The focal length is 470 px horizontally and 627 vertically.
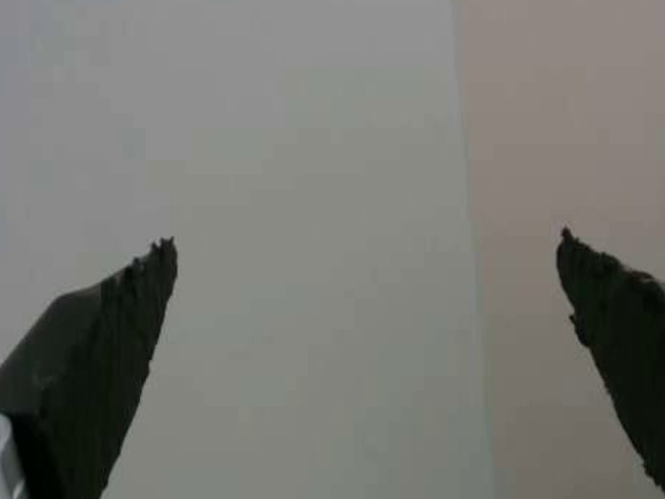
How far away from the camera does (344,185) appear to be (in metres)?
0.888

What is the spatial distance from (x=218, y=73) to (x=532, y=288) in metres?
0.672

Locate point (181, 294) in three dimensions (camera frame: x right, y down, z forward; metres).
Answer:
(-0.264, 0.060, 0.822)

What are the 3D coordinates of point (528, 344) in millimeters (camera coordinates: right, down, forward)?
(376, 137, 902)

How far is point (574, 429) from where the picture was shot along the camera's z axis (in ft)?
2.932

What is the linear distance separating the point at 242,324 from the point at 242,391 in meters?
0.087

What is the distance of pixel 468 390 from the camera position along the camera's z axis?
2.868ft

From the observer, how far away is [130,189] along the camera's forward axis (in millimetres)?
829

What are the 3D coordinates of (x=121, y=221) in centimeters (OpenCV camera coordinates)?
(-37.0, -3.6, 82.1)

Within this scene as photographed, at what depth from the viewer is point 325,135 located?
2.930ft

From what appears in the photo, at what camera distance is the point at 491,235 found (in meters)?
0.918

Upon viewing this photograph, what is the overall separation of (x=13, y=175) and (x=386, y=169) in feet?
2.150

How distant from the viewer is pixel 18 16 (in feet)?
2.714

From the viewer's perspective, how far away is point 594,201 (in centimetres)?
95.6

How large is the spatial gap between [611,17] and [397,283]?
2.098ft

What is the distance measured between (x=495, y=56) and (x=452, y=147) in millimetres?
176

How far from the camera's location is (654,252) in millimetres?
964

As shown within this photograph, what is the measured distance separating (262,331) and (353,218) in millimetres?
229
